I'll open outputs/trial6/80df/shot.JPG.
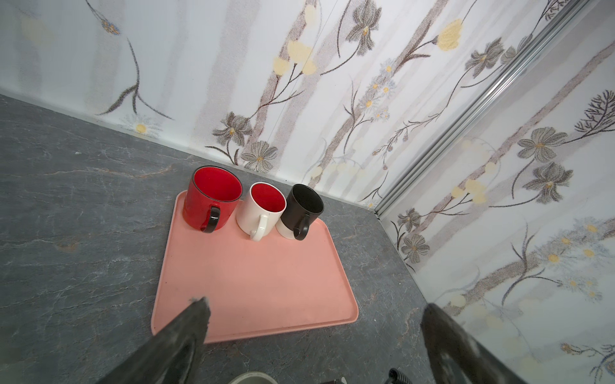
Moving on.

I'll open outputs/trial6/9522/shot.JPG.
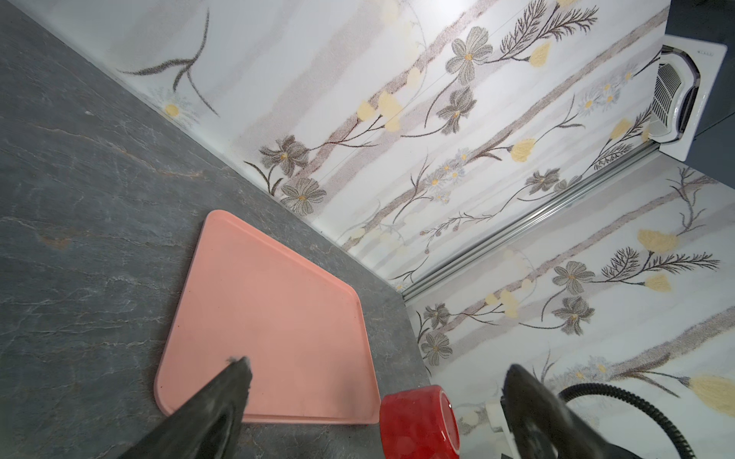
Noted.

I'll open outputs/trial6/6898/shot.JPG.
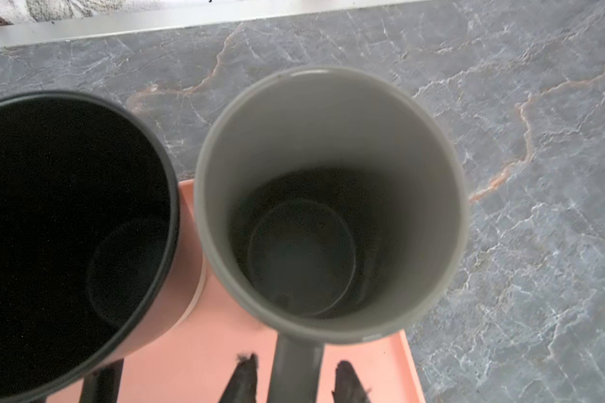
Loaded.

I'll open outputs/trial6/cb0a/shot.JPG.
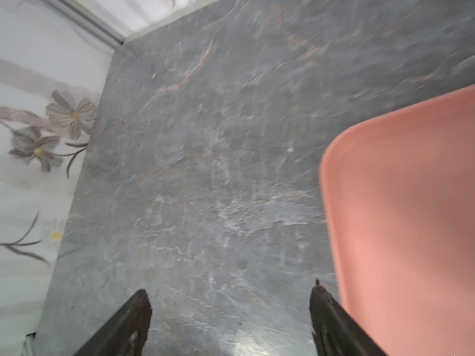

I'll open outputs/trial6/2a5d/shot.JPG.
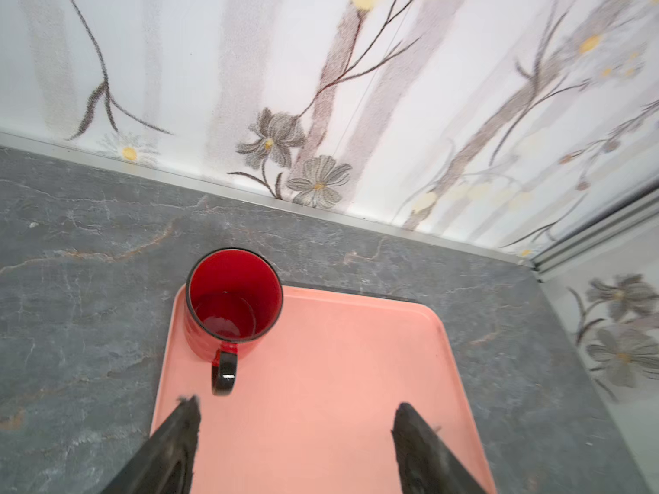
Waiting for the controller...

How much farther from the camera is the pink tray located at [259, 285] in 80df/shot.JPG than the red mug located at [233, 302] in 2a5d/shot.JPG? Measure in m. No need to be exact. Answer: 0.05 m
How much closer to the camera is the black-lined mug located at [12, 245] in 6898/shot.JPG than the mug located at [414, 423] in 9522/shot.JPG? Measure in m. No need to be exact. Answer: 0.20 m
